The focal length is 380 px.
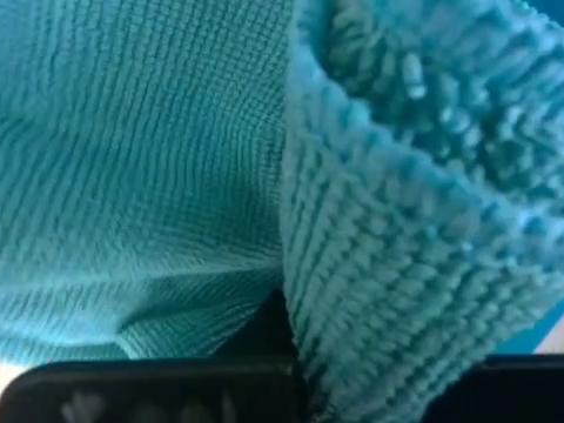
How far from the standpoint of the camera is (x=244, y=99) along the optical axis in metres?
0.121

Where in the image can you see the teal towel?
(320,293)

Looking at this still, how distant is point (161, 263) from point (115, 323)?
2.8 cm

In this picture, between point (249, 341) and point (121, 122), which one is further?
point (121, 122)

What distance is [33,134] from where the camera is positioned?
0.108 metres

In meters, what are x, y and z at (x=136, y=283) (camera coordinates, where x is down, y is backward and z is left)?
(0.023, -0.121, 0.045)

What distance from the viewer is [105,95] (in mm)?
112

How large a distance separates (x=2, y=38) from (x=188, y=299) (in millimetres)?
90

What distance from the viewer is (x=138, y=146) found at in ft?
0.384

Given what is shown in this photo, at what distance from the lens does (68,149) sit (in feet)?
0.364

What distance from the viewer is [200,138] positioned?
0.402 ft

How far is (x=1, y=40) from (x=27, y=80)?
1.1cm

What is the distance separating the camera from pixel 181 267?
12.1cm

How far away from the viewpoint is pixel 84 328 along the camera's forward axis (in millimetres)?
126

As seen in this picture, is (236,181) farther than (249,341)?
Yes

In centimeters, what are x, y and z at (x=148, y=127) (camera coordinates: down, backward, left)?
(-2.6, -11.7, 4.1)
